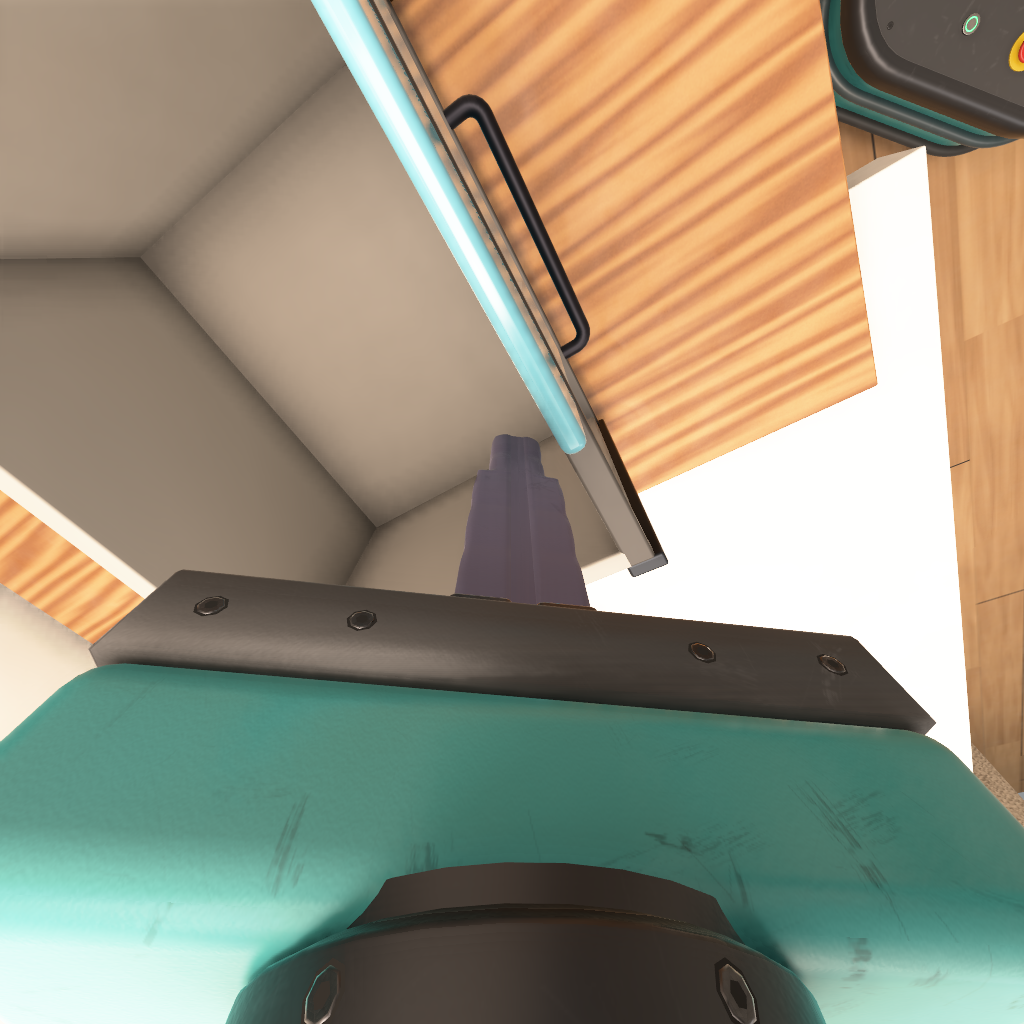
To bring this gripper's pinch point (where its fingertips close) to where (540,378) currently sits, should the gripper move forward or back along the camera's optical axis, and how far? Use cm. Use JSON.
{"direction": "back", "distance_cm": 6.3}

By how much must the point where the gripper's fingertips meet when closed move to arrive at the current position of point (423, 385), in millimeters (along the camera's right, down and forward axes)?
(-83, -93, 195)

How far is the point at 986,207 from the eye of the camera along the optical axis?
0.94 m

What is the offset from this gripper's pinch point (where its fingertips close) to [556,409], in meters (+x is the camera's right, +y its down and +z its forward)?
(0.015, -0.010, -0.058)

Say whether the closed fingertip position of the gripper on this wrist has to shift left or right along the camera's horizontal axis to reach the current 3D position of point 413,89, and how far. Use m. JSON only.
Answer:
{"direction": "left", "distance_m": 0.032}

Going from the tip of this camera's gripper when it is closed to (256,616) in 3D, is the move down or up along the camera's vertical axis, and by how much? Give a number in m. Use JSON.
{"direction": "down", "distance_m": 0.042}

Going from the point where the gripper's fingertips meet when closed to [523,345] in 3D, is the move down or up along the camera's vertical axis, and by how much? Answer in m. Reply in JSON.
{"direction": "up", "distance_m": 0.028}

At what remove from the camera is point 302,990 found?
0.114 ft

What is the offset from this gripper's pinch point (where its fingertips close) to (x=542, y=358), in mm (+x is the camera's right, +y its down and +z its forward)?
(9, -26, -65)

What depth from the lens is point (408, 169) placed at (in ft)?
0.38

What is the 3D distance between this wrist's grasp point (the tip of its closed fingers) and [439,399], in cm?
22.8

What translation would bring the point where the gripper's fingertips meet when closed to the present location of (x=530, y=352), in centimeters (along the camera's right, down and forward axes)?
(0.5, -2.7, -6.7)

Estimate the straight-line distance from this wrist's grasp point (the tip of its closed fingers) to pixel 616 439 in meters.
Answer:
0.25

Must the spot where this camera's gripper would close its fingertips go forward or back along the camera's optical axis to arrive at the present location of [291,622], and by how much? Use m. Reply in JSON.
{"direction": "back", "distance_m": 0.138}

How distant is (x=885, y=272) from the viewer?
0.39 metres

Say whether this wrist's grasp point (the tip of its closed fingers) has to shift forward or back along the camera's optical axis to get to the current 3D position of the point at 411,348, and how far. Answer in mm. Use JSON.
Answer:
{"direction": "forward", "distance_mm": 178}

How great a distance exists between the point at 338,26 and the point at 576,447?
4.91 inches

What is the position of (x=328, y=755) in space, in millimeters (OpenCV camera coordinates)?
(-22, 29, 51)
